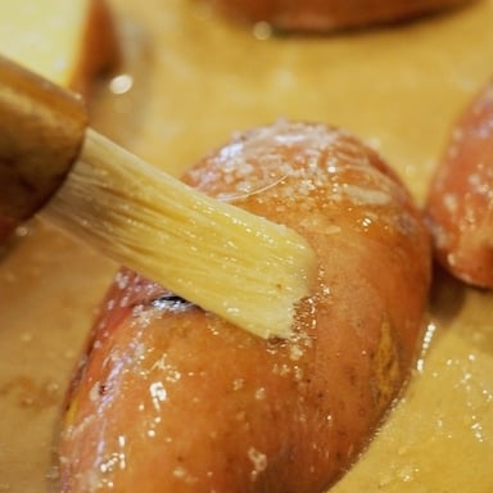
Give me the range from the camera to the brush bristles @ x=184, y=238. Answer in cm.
About 27.7 centimeters from the camera.
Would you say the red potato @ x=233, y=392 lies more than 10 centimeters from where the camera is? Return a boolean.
true
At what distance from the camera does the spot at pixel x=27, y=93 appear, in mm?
257 millimeters or so.
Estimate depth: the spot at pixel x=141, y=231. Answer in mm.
That's 273 millimeters.
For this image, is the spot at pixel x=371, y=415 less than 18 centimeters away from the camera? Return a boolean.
false
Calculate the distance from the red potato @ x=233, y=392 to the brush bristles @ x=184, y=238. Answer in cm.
About 2.7 centimeters apart.
